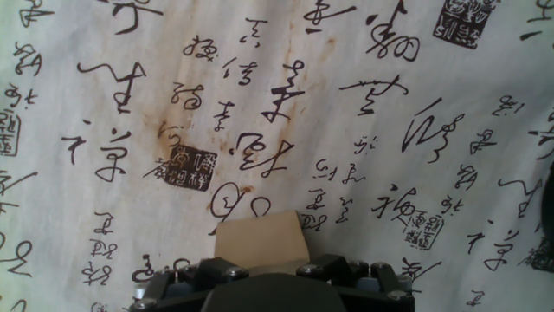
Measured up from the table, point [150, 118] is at 0.000 m.
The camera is 0.252 m above the table.
